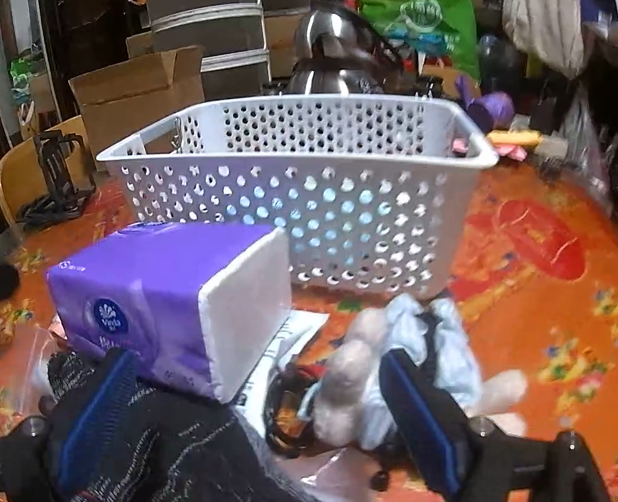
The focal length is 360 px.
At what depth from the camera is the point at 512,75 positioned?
3.085ft

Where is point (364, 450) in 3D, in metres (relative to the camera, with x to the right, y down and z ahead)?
(0.030, 0.097, 0.152)

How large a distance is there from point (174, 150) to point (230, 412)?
294 millimetres

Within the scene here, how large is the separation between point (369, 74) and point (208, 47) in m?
0.321

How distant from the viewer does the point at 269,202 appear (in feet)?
0.770

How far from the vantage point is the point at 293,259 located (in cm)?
26.6

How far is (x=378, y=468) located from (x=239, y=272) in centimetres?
11.9

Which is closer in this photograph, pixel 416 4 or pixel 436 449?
pixel 436 449

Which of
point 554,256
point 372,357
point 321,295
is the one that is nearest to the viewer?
point 372,357

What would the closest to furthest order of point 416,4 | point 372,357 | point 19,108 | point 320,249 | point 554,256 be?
point 372,357
point 320,249
point 554,256
point 416,4
point 19,108

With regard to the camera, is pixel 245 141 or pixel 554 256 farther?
pixel 245 141

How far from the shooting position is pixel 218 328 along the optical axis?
5.86 inches

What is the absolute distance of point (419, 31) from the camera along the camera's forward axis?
2.985 ft

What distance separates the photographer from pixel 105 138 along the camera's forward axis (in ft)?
1.768

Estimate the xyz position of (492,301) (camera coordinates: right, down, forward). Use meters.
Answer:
(0.158, 0.042, 0.273)

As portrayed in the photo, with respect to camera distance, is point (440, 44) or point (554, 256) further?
point (440, 44)

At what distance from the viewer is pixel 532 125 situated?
0.590m

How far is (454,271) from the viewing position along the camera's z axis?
1.004ft

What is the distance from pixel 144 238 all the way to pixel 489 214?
1.220 feet

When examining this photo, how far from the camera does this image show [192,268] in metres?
0.159

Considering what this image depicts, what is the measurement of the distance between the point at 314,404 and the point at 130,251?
0.131 m

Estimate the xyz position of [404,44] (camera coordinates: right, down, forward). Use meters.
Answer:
(0.197, -0.394, 0.585)

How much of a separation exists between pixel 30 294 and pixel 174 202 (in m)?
0.215
